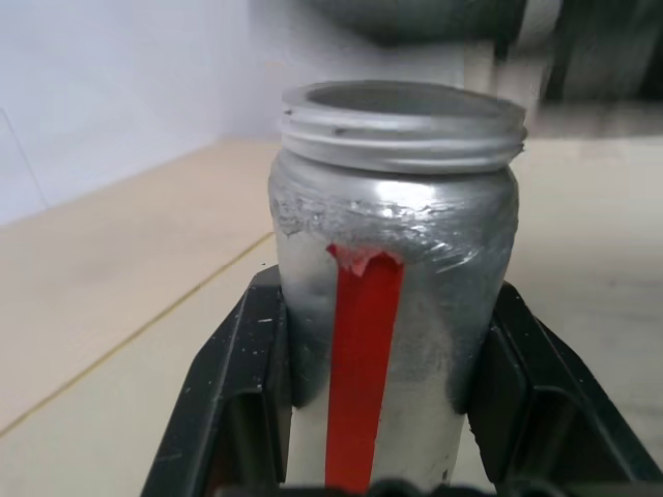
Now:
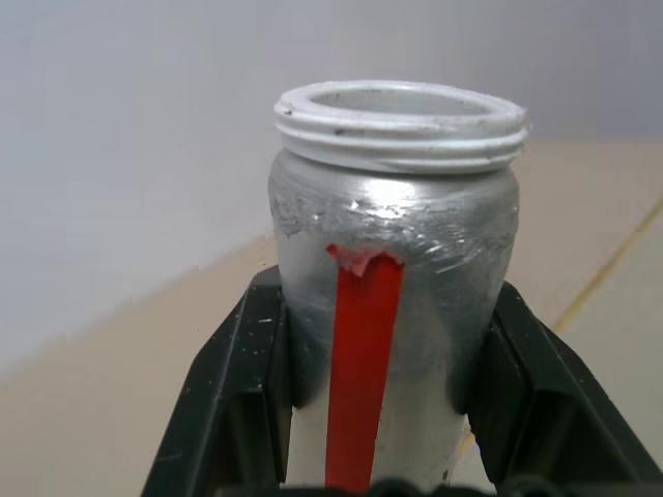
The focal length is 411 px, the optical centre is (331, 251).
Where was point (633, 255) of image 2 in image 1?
hidden
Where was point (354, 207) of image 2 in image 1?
moved
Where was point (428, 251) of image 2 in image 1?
moved
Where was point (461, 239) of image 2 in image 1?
moved
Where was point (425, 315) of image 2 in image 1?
on the gripper
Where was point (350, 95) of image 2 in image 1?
moved
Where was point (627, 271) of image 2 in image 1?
hidden
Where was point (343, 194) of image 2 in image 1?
moved
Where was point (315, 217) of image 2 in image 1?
moved
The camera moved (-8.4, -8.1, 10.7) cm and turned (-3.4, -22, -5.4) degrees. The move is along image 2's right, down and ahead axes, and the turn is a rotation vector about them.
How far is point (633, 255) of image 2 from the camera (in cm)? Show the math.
In image 1: hidden, so can't triangulate
Depth ≈ 33.5 cm
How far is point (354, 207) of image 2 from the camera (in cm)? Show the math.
In image 1: it moved, so can't triangulate
Depth ≈ 5.8 cm
